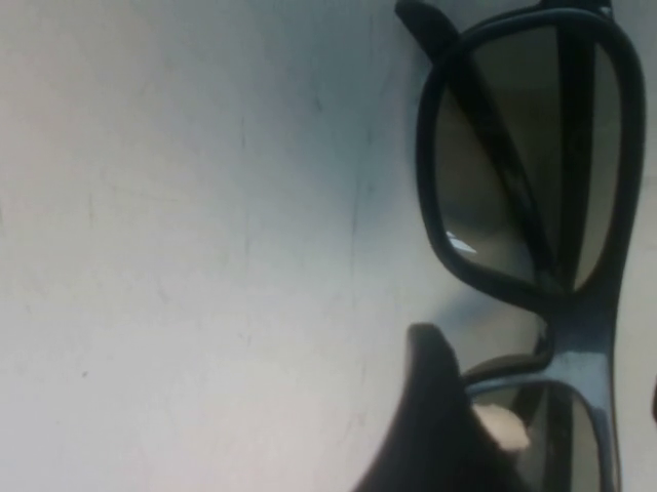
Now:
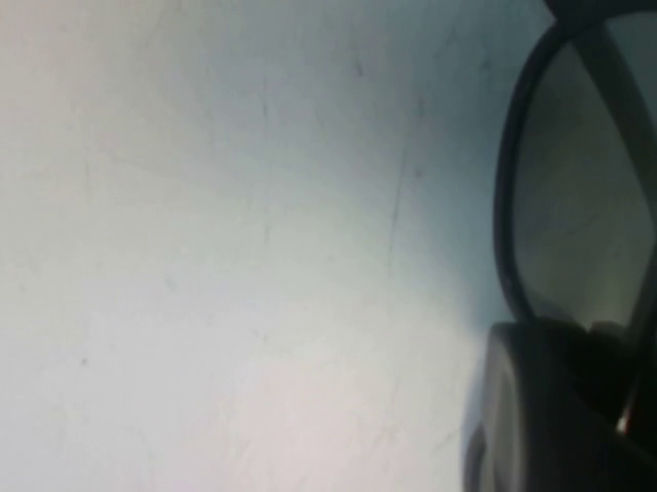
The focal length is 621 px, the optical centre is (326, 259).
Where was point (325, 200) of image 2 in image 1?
[291, 222]
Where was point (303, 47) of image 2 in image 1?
[265, 98]
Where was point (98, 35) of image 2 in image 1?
[92, 94]
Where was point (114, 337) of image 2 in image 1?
[109, 356]
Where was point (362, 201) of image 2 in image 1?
[321, 221]
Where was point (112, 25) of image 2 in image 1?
[104, 85]
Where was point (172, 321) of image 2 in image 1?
[162, 337]
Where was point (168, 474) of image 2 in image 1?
[161, 479]
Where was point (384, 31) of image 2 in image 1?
[330, 82]
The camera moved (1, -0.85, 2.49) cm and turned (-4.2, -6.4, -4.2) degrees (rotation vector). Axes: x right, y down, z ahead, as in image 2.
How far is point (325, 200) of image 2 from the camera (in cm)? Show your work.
In image 1: (291, 222)
Lens distortion: small
Without the rotation = (291, 222) rotated by (4.2, 6.4, 4.2) degrees = (365, 176)
Disparity in x = 365 - 325 = 40 px
Pixels from centre = 365 - 326 = 39 px
Depth = (focal length × move right - pixels from centre × move ahead) / disparity = (621 × 1 - 39 × 2.49) / 40 = (621 - 97.11) / 40 = 523.89 / 40 = 13.1 cm
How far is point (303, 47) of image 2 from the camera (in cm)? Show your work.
In image 1: (265, 98)
Lens distortion: small
Without the rotation = (265, 98) rotated by (4.2, 6.4, 4.2) degrees = (348, 47)
Disparity in x = 348 - 303 = 45 px
Pixels from centre = 348 - 326 = 22 px
Depth = (focal length × move right - pixels from centre × move ahead) / disparity = (621 × 1 - 22 × 2.49) / 45 = (621 - 54.78) / 45 = 566.22 / 45 = 12.6 cm
